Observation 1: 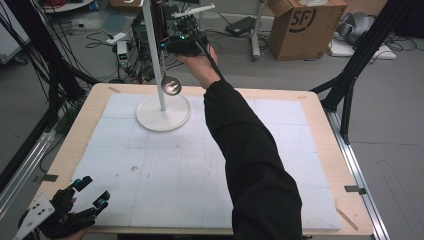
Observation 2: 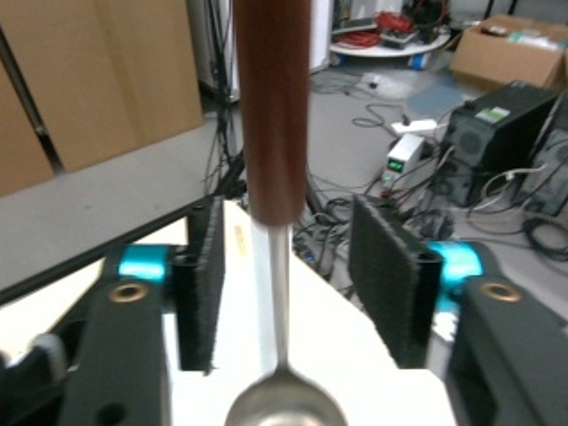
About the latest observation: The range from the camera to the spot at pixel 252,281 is 0.5 m.
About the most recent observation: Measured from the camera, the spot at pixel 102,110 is 1.7 m away.
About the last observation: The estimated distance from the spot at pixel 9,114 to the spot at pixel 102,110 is 0.4 m.
